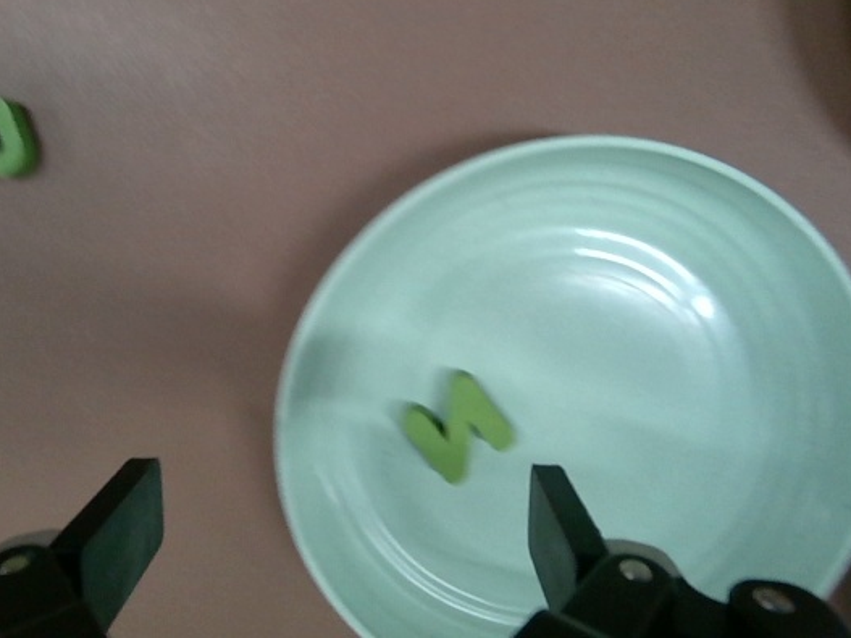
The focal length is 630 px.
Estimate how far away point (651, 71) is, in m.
0.21
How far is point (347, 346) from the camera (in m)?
0.21
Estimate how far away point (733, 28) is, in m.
0.21
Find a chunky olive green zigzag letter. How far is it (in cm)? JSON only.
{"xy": [461, 425], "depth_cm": 21.7}
